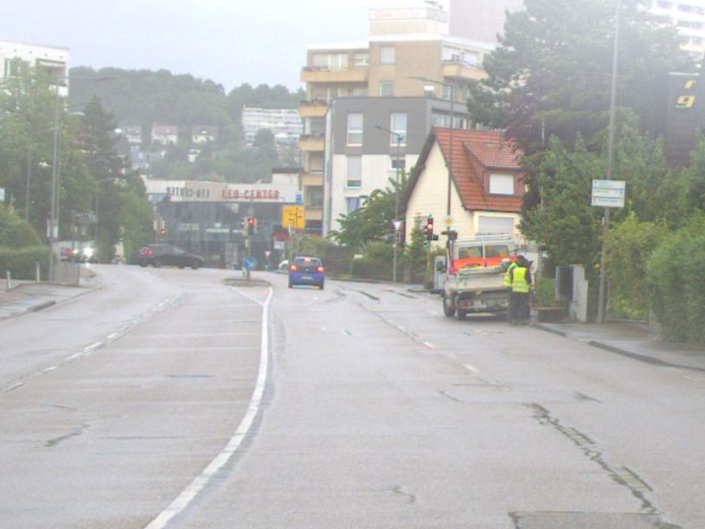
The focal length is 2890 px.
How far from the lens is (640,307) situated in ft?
232

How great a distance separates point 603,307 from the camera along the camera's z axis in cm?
7593

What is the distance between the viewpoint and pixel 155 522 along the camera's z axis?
18.2 meters

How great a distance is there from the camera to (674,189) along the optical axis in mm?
77436

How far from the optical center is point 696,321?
57634mm

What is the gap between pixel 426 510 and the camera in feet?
62.7
